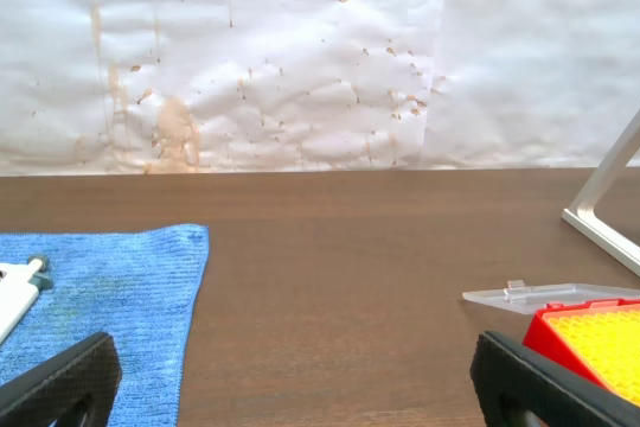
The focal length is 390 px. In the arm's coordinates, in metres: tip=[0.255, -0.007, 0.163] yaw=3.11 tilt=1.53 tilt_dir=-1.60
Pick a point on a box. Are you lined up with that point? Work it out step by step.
Box: at (614, 344)
Spot straight below the gripper: below the image
Error right in the image ≈ 0.208 m
Error up in the image ≈ 0.123 m
Image right, in the arm's axes = (cos(yaw), sin(yaw)) = (cos(3.11), sin(3.11)) = (-1.000, 0.032)
Image up, in the arm's axes = (-sin(yaw), cos(yaw)) = (-0.032, -1.000)
Move = error right × image right + error up × image up = 0.208 × (-1.000, 0.032) + 0.123 × (-0.032, -1.000) = (-0.212, -0.116) m
Goal = tip + move = (0.255, -0.007) + (-0.212, -0.116) = (0.043, -0.123) m
Length of the move = √((-0.212)² + (-0.116)²) = 0.242 m
Lined up (within 0.02 m)? 0.242 ≥ 0.02, so no
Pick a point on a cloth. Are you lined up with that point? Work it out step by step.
Cloth: at (117, 295)
Spot straight below the gripper: below the image
Error right in the image ≈ -0.166 m
Error up in the image ≈ 0.199 m
Image right, in the arm's axes = (cos(yaw), sin(yaw)) = (cos(3.11), sin(3.11)) = (-1.000, 0.032)
Image up, in the arm's axes = (-sin(yaw), cos(yaw)) = (-0.032, -1.000)
Move = error right × image right + error up × image up = -0.166 × (-1.000, 0.032) + 0.199 × (-0.032, -1.000) = (0.160, -0.204) m
Goal = tip + move = (0.255, -0.007) + (0.160, -0.204) = (0.415, -0.211) m
Length of the move = √(0.160² + (-0.204)²) = 0.259 m
Lined up (within 0.02 m)? 0.259 ≥ 0.02, so no
